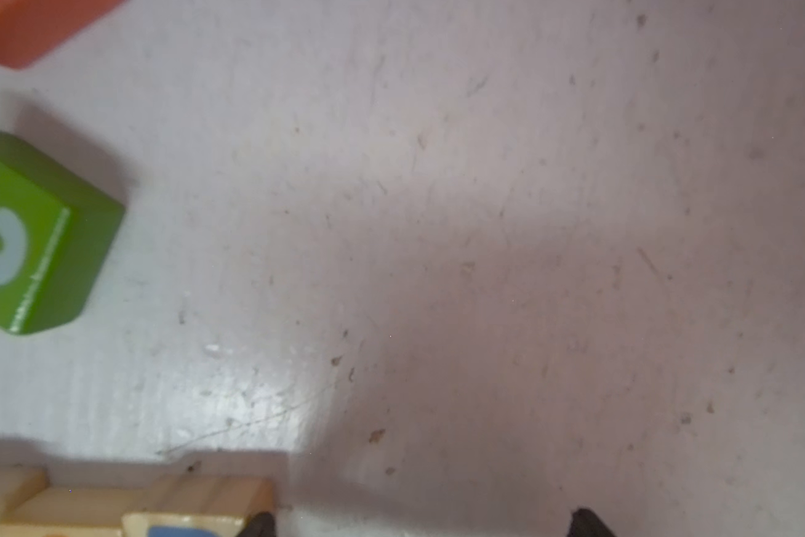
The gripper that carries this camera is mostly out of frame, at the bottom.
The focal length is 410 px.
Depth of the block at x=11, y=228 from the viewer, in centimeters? 8.3 cm.
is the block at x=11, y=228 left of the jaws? Yes.
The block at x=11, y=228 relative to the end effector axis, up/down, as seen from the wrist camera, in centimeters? Up 6.3 cm.
